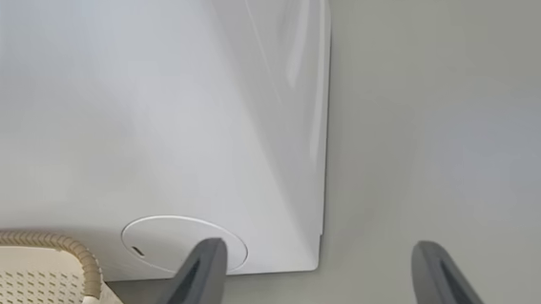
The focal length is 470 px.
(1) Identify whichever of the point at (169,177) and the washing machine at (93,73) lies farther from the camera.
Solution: The point at (169,177).
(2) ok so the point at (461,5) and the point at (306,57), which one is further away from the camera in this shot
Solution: The point at (461,5).
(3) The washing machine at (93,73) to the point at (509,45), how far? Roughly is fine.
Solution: Around 492 millimeters.
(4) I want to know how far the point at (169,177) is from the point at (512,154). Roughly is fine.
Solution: Around 341 millimeters.
